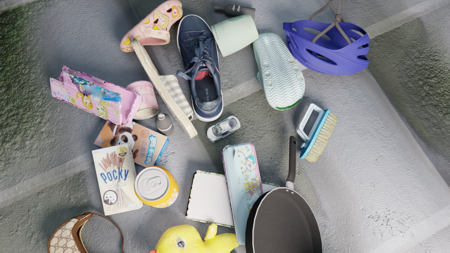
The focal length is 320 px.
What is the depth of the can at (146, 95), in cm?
78.2
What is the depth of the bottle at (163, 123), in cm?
74.5
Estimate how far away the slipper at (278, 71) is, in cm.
82.2
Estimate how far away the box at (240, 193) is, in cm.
69.8
